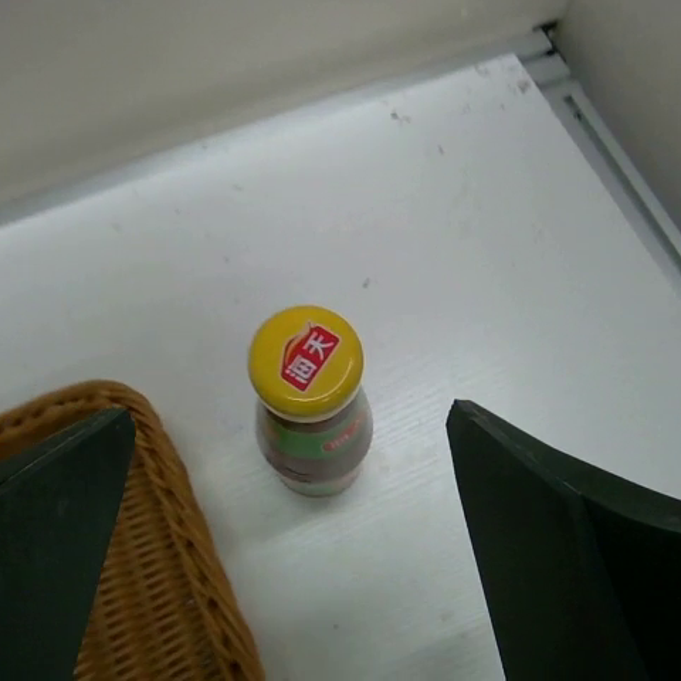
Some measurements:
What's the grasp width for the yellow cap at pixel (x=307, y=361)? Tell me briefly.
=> Around 3.2 cm, I'd say.
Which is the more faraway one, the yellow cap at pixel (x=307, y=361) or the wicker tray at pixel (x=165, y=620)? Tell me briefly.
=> I think the wicker tray.
